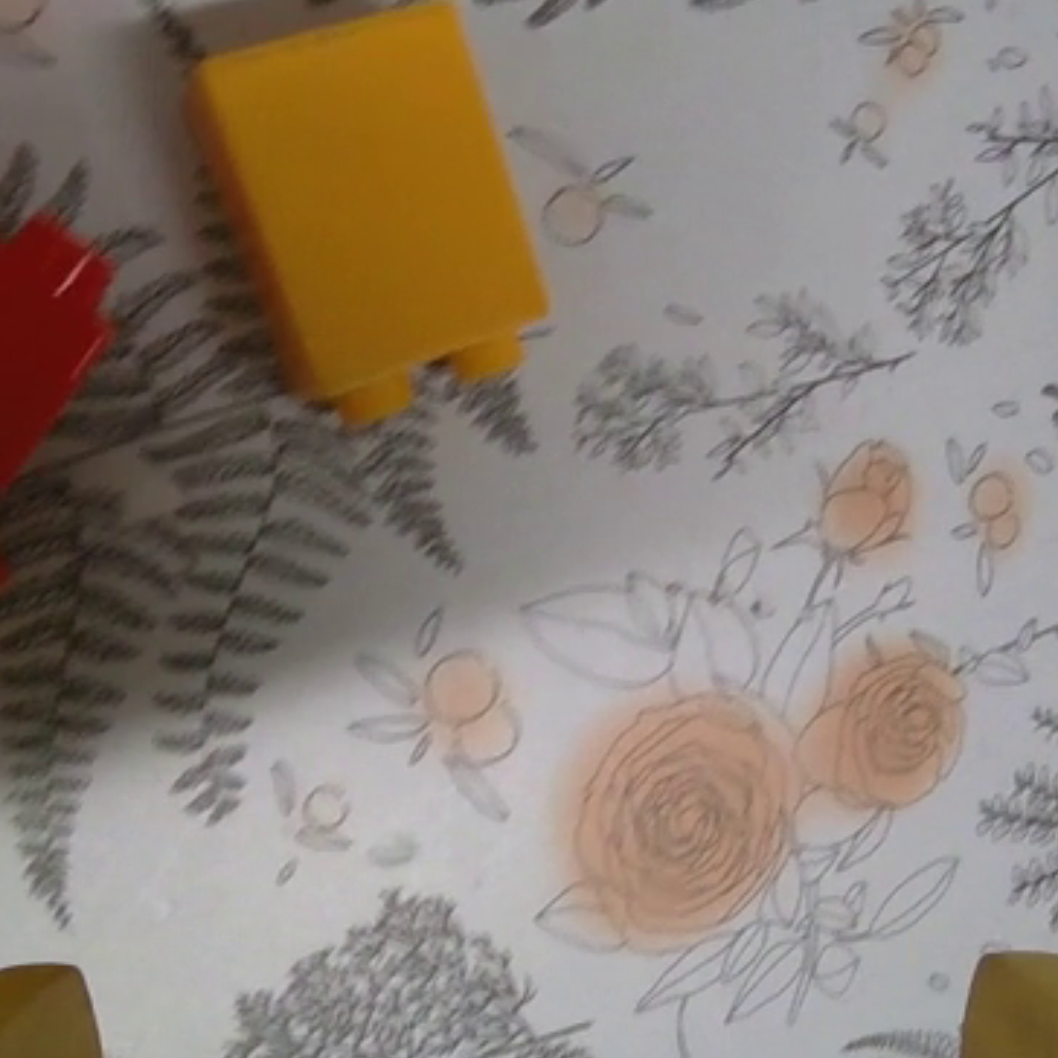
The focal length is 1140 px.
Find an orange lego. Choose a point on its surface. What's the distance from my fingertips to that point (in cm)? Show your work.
Where the fingertips would meet: at (531, 1009), depth ≈ 9.4 cm
Orange lego: at (347, 135), depth ≈ 12.8 cm
Forward = object depth − fingertip depth = 12.8 − 9.4 = 3.4 cm
Right of the fingertips ≈ -2.0 cm
Down from the fingertips ≈ -8.6 cm
Straight-line distance = √(forward² + right² + down²) = √(3.4² + (-2.0)² + (-8.6)²) = 9.5 cm
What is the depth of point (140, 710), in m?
0.142
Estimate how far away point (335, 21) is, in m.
0.140
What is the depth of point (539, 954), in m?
0.168
